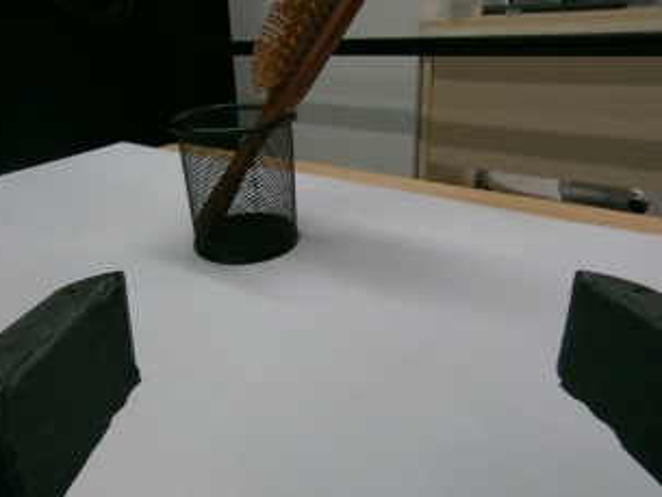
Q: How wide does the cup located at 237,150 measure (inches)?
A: 2.9 inches.
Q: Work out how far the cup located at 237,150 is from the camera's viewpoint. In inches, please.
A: 11.9 inches.
